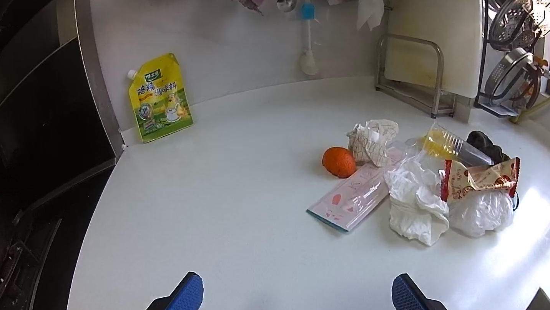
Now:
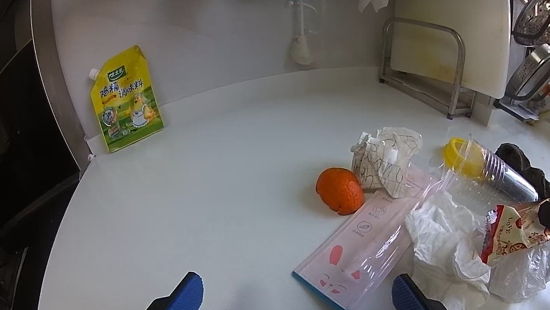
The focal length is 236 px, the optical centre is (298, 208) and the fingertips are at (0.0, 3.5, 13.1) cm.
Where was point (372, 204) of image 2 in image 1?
[362, 171]
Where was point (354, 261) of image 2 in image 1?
[349, 202]
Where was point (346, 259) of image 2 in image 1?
[344, 201]
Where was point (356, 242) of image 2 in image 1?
[351, 192]
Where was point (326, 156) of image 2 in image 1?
[329, 143]
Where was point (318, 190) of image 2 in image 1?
[323, 164]
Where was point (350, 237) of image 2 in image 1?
[346, 189]
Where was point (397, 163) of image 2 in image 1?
[379, 142]
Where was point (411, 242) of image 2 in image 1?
[388, 189]
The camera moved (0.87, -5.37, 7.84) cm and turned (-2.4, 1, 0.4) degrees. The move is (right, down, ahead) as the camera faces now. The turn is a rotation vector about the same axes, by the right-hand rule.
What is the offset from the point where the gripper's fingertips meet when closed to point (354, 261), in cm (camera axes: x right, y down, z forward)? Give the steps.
In image 1: (349, 202)
Lens distortion: small
With the camera's turn undone = (349, 202) rotated by (2.4, -1, -0.4) degrees = (345, 192)
Shift in y = 192 - 261 = -69 px
Pixels from centre = 192 - 208 = -16 px
Depth = (focal length * move down - pixels from centre * move ahead) / shift = (236 * (-5.37) - (-16) * 7.84) / (-69) = (-1267.32 - (-125.44)) / (-69) = -1141.88 / (-69) = 16.5 cm
Right of the camera ≈ 4.1 cm
Down from the camera ≈ 3.8 cm
Offset = (right, down, depth) - fingertips = (4.1, 3.8, 16.5) - (0.0, 3.5, 13.1) = (4.1, 0.3, 3.4) cm
Between the fingers? no
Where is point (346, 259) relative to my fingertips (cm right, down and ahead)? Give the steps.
In image 1: (344, 201)
Lens distortion: small
With the camera's turn undone = (344, 201) rotated by (2.4, -1, -0.4) degrees = (340, 191)
Shift in y = 191 - 259 = -68 px
Pixels from centre = 191 - 208 = -17 px
Depth = (focal length * move down - pixels from centre * move ahead) / shift = (236 * (-5.37) - (-17) * 7.84) / (-68) = (-1267.32 - (-133.28)) / (-68) = -1134.04 / (-68) = 16.7 cm
Right of the camera ≈ 3.6 cm
Down from the camera ≈ 3.7 cm
Offset = (right, down, depth) - fingertips = (3.6, 3.7, 16.7) - (0.0, 3.5, 13.1) = (3.6, 0.2, 3.6) cm
Between the fingers? no
